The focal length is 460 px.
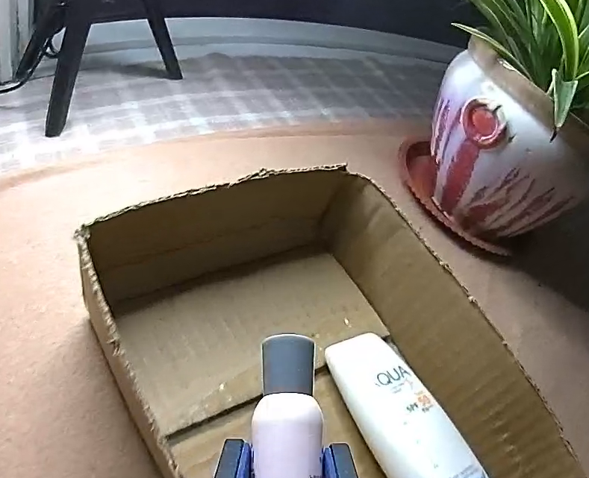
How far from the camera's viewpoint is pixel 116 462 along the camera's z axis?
184 millimetres

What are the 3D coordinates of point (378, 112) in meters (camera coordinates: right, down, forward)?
(0.092, -0.144, 0.498)

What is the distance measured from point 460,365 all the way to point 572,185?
171mm

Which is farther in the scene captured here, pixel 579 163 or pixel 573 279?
pixel 573 279

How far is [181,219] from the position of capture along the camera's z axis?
22.9 centimetres

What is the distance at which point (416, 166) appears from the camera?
431 mm

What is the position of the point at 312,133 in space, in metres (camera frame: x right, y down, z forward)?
(0.016, -0.098, 0.417)

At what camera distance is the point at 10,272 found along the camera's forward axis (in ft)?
0.768

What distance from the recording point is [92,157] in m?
0.314

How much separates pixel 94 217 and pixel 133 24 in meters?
0.285

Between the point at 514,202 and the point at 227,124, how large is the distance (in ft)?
0.810

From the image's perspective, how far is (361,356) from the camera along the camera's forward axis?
0.776 ft

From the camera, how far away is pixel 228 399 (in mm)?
217

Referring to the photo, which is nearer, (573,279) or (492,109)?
(492,109)

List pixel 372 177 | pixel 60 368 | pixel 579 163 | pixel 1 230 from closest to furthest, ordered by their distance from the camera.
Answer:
pixel 60 368, pixel 1 230, pixel 579 163, pixel 372 177

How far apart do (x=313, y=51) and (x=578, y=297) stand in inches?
16.76

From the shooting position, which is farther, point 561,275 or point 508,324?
point 561,275

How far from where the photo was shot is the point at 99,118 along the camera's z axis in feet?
1.169

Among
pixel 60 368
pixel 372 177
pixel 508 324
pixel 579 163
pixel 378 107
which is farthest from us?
pixel 378 107

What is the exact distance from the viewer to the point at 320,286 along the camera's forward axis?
28.6 centimetres

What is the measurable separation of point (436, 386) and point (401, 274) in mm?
70

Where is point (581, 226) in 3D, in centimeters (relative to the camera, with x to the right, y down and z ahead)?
(35.6, -3.2, 49.7)

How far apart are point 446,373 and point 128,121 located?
310mm
